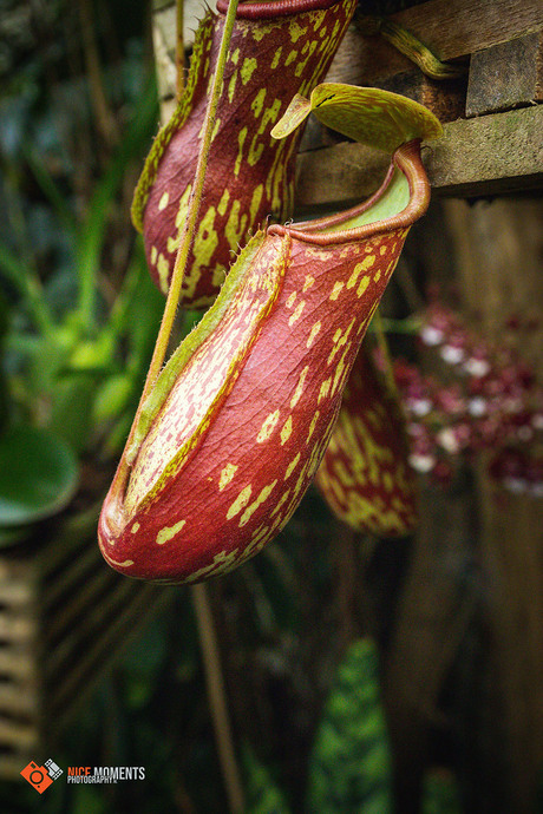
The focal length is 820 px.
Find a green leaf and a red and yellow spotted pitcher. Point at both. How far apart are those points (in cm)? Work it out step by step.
Green leaf: pixel (362, 116), depth ≈ 23.5 cm
Red and yellow spotted pitcher: pixel (266, 367), depth ≈ 21.9 cm
Difference across the image ≈ 7.8 cm
Depth difference = 23.5 − 21.9 = 1.6 cm
Total distance = √(difference across the image² + depth difference²) = √(7.8² + 1.6²) = 8.0 cm
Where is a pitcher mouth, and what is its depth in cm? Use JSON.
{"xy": [364, 210], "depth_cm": 25.1}
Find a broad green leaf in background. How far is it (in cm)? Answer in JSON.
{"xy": [352, 742], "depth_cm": 46.4}
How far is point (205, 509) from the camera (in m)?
0.22
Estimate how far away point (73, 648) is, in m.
0.44
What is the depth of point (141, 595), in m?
0.52
